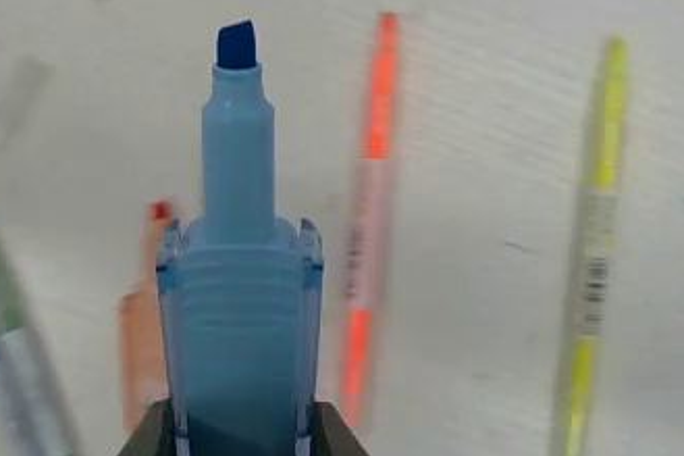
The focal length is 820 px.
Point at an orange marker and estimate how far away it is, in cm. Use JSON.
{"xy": [375, 184], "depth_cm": 26.6}
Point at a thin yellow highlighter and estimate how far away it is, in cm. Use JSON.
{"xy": [610, 117], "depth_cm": 25.0}
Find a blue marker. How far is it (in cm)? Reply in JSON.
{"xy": [242, 273], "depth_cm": 12.4}
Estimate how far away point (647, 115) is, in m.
0.253
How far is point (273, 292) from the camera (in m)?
0.125
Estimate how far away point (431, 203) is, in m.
0.266
